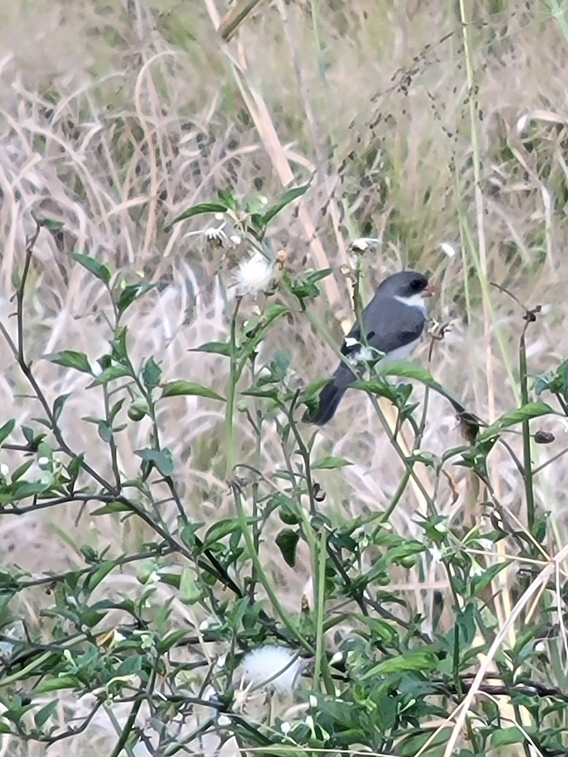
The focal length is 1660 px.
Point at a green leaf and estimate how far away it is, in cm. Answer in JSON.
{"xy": [414, 375], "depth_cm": 85.7}
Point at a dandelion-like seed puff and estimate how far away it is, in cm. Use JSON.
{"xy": [272, 668], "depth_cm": 87.9}
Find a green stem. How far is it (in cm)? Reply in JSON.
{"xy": [231, 398], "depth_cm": 84.9}
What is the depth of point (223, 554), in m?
0.922
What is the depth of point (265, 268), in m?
0.900
